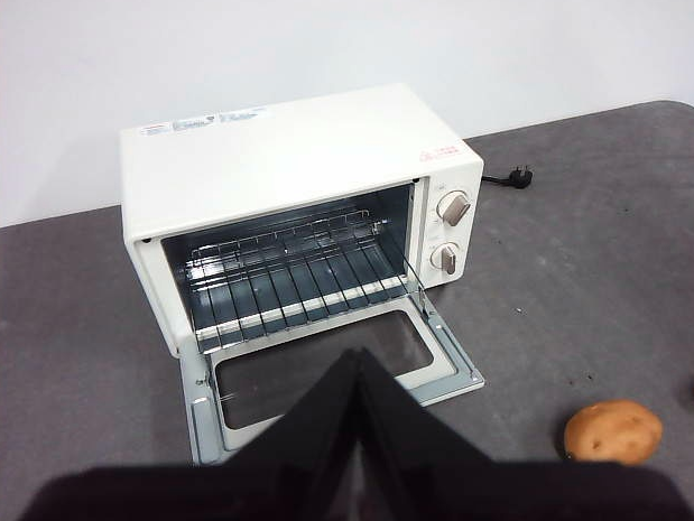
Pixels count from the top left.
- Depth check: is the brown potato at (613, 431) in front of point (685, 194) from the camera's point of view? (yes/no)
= Yes.
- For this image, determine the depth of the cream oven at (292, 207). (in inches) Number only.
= 19.1
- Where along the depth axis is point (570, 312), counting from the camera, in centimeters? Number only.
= 63.9
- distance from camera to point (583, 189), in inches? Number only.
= 32.7
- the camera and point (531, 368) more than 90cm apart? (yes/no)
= No.
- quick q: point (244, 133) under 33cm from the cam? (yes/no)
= No.
